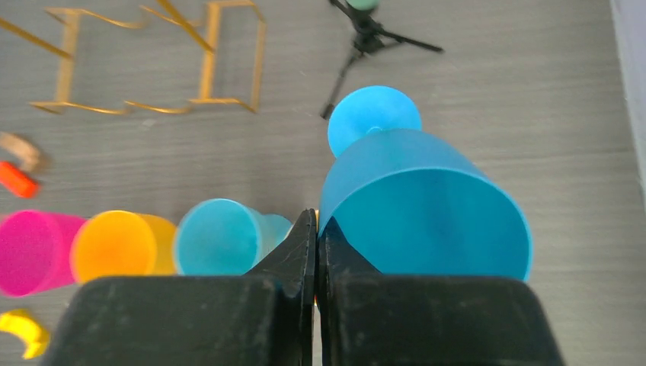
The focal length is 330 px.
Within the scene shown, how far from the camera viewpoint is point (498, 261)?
0.133 meters

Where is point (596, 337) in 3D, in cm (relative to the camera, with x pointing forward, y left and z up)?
(38.8, -32.2, -18.2)

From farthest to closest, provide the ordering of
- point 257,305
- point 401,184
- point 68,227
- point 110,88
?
1. point 110,88
2. point 68,227
3. point 401,184
4. point 257,305

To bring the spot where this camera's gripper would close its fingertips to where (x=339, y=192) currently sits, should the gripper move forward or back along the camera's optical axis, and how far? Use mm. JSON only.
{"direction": "back", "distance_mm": 30}

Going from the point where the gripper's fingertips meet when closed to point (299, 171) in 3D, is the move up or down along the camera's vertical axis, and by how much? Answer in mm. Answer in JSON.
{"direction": "up", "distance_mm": 34}

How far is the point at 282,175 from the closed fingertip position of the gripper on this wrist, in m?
0.327

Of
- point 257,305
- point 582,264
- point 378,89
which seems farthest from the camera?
point 582,264

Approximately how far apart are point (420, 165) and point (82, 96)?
62.2 centimetres

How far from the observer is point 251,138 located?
48.5 centimetres

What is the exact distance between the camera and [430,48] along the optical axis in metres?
0.461

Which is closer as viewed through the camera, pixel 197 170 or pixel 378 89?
pixel 378 89

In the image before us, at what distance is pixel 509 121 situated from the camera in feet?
1.439

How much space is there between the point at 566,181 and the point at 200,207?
1.445ft

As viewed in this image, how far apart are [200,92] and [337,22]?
23.4 cm

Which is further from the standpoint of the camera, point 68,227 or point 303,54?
point 303,54

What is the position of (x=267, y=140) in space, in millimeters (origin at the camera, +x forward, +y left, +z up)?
(481, 83, 63)

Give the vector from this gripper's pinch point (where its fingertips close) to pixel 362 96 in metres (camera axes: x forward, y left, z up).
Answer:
(0.109, -0.033, 0.085)

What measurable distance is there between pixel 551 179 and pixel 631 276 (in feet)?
0.469

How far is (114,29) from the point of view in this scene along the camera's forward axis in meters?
0.548

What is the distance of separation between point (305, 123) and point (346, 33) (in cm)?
15.0

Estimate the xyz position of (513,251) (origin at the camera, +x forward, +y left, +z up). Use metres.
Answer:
(0.127, -0.073, -0.026)

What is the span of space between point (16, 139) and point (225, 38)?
0.373m

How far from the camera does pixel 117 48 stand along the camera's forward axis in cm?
54.2

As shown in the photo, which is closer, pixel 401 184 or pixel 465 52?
pixel 401 184

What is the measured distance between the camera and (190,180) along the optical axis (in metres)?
0.489

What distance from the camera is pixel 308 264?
8.8 cm

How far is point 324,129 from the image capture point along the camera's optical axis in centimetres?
47.2
